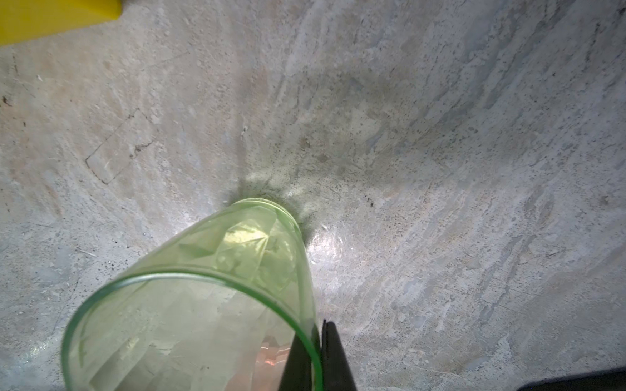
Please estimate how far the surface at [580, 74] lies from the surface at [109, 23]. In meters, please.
0.253 m.

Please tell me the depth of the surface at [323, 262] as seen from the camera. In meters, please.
0.168 m.

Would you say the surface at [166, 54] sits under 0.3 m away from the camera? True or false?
True.

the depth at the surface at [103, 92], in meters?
0.144 m.

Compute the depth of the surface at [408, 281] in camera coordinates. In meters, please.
0.168 m.

